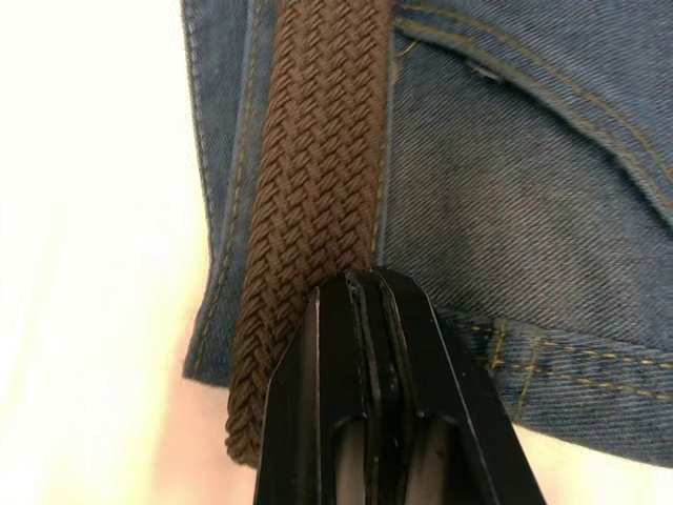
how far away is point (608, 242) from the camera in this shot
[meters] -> about 0.092 m
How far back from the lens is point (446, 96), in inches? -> about 4.2 in
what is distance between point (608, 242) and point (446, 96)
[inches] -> about 2.1 in
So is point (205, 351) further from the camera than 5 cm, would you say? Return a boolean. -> true
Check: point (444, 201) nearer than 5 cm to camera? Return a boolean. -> false
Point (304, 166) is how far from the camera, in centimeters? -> about 9.6 cm
